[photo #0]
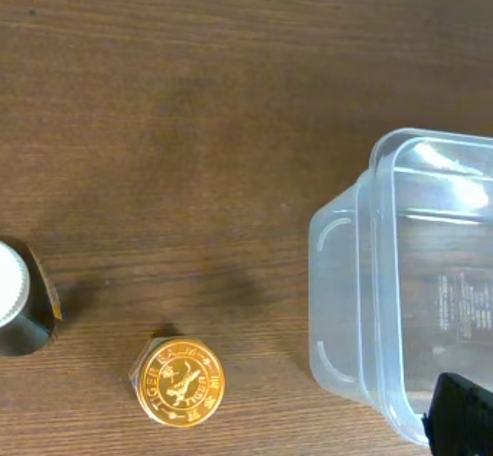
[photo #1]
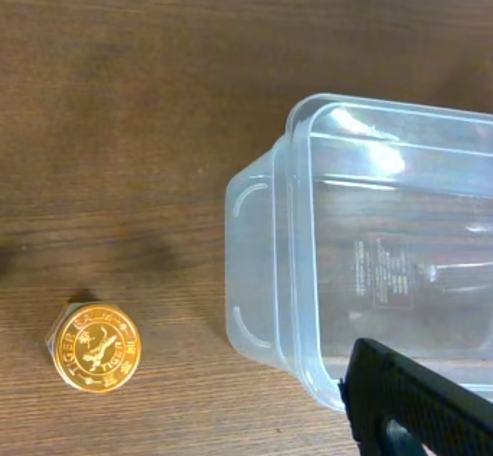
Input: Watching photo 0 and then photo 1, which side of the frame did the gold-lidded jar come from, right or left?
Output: right
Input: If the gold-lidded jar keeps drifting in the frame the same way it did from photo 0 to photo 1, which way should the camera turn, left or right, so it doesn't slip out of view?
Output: left
